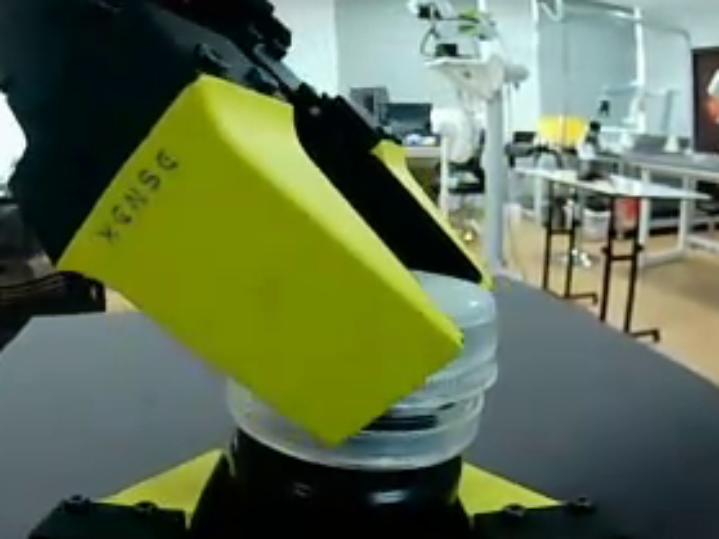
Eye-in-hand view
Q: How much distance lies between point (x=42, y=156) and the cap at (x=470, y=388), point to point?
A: 6.8 centimetres
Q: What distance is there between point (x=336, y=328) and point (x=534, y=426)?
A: 36.6 centimetres
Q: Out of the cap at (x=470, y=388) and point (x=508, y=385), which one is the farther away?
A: Point (x=508, y=385)
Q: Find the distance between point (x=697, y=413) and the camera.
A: 37.4 centimetres
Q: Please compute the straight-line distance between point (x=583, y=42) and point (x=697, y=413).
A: 538.2 centimetres
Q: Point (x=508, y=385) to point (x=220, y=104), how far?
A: 43.5 centimetres
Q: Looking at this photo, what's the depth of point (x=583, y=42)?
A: 479.1 centimetres
